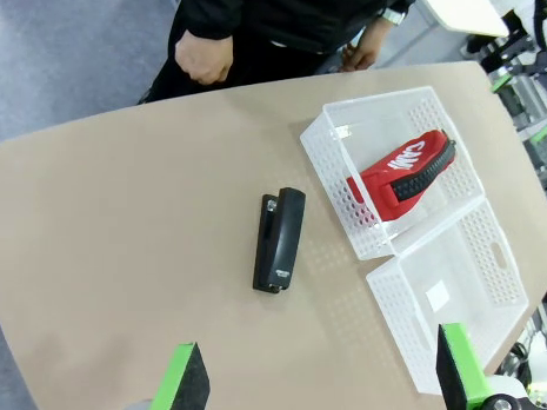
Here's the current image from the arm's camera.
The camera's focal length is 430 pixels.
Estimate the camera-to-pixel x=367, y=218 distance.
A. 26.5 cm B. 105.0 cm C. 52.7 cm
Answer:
C.
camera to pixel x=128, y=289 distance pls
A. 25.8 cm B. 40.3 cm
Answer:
B.
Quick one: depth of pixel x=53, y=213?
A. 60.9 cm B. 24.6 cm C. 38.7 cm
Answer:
C.
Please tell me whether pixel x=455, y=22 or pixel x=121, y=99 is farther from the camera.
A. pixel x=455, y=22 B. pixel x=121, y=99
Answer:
B.
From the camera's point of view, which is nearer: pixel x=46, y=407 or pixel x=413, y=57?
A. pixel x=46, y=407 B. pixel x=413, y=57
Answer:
A.
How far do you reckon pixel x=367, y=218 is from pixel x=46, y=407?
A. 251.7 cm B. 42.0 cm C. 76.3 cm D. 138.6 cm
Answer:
B.
